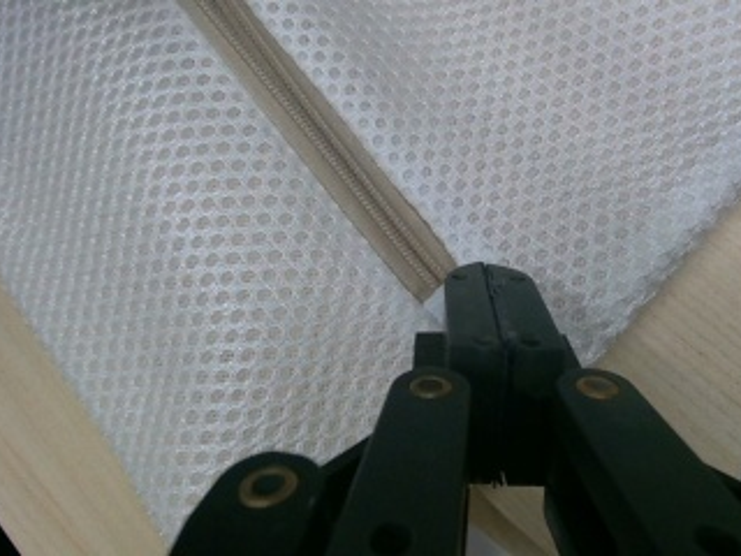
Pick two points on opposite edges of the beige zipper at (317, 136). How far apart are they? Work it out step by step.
Real span ≈ 1.3 cm
Edges: (298, 152), (340, 119)
Apparent span = √((340 - 298)² + (152 - 119)²) = 53 px
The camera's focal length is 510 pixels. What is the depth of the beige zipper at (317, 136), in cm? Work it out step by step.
Depth = focal length × real span / apparent span = 510 × 1.3 / 53 = 12.5 cm
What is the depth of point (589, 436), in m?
0.06
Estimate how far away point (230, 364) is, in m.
0.12
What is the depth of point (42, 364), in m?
0.13
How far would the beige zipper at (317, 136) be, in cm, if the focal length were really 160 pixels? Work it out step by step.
Depth = focal length × real span / apparent span = 160 × 1.3 / 53 = 3.9 cm
